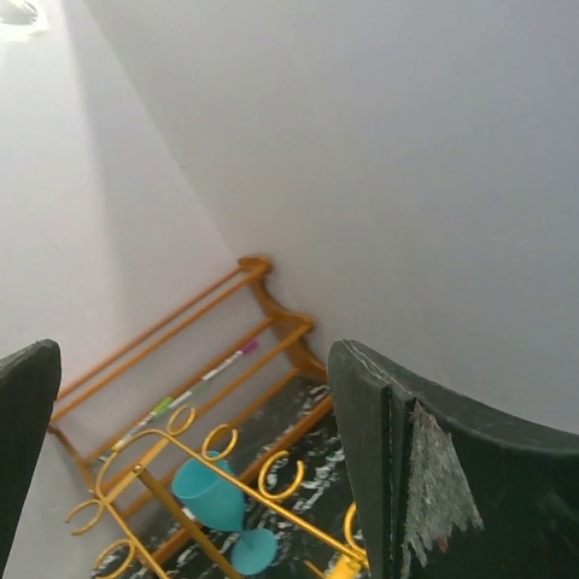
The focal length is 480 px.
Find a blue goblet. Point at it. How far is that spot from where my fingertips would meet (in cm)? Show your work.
Where the fingertips would meet: pixel (194, 347), depth ≈ 14.9 cm
Blue goblet: pixel (212, 499), depth ≈ 62.6 cm
Forward = object depth - fingertip depth = 62.6 - 14.9 = 47.7 cm
Right of the fingertips ≈ -0.2 cm
Down from the fingertips ≈ 25.6 cm
Distance = sqrt(forward^2 + right^2 + down^2) = sqrt(47.7^2 + (-0.2)^2 + 25.6^2) = 54.1 cm
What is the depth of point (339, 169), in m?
0.66
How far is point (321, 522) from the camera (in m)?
0.69
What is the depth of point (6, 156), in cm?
79.8
